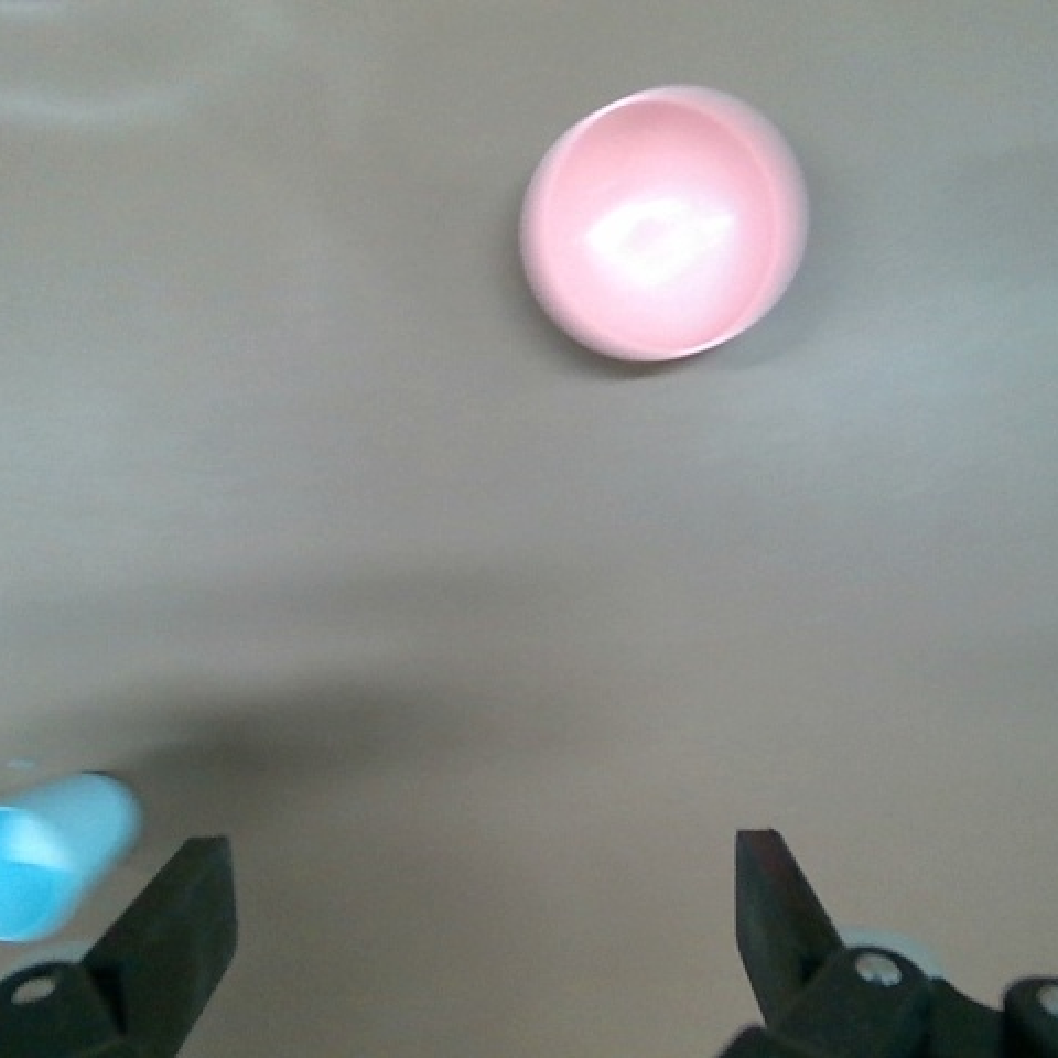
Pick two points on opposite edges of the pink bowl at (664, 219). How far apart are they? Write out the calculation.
True size ≈ 13.6 cm
Opposite edges: (604, 106), (722, 342)
Size in pixels = sqrt((722 - 604)^2 + (342 - 106)^2) = 264 px
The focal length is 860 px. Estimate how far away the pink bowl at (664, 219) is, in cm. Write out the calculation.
Distance from the camera = focal length * true size / size in pixels = 860 * 13.6 / 264 = 44.3 cm
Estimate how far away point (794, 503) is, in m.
0.485
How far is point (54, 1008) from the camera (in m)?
0.100
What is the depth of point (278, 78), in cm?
48.3
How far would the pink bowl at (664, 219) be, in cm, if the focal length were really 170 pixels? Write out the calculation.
Distance from the camera = focal length * true size / size in pixels = 170 * 13.6 / 264 = 8.8 cm
